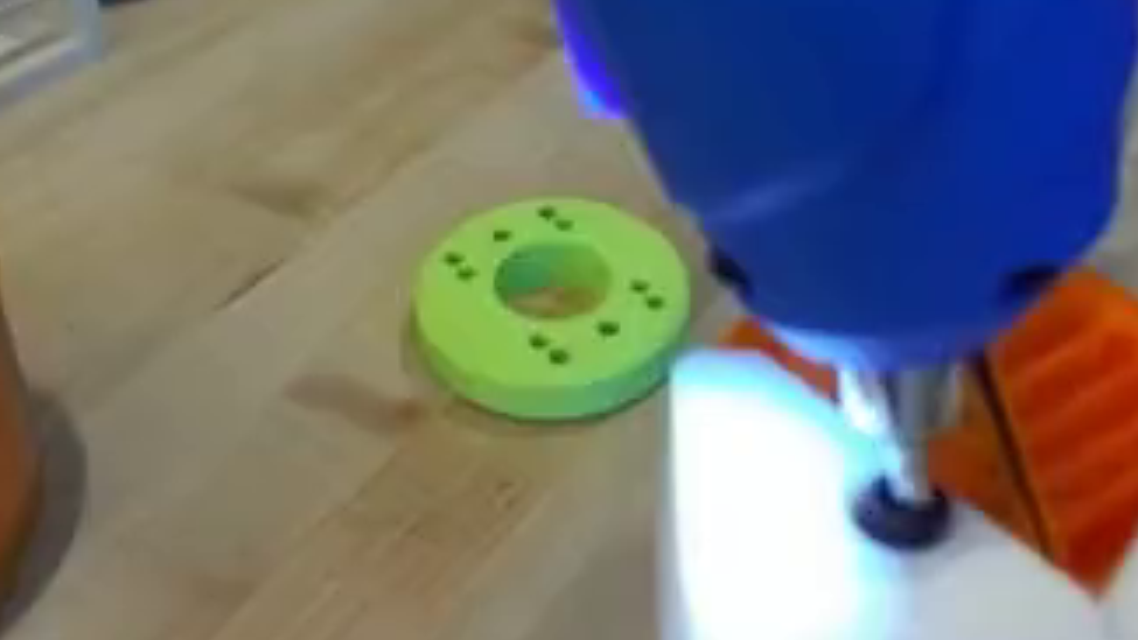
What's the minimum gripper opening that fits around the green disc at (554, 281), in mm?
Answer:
85
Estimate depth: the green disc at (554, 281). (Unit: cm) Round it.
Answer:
42
